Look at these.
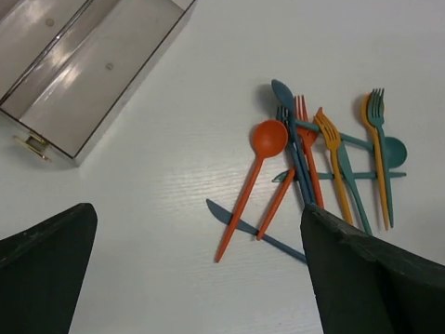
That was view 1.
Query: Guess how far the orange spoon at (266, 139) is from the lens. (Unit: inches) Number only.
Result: 16.8
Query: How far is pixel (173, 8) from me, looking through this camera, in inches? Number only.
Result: 16.8
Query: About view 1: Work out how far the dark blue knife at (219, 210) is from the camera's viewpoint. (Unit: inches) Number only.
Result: 16.0
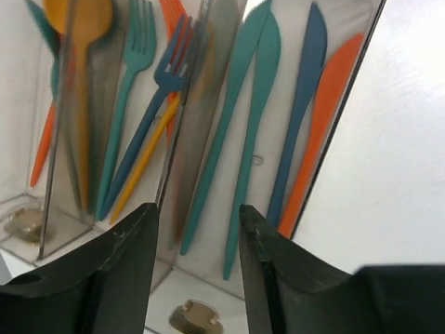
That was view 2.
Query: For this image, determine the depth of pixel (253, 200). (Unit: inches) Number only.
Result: 9.9
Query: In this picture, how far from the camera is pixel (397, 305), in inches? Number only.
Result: 1.3
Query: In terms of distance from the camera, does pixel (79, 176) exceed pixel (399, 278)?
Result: yep
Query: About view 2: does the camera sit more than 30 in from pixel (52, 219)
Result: nope
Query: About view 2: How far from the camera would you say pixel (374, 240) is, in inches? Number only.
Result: 9.1
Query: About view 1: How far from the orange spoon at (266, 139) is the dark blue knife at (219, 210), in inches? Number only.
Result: 3.9
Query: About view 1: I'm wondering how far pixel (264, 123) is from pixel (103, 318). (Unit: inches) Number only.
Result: 10.7
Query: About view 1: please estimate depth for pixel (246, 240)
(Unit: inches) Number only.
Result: 16.2
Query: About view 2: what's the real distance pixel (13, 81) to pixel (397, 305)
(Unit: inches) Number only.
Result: 12.1
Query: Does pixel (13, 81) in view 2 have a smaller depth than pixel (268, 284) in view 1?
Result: yep
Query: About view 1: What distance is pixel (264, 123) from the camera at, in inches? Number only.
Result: 16.7
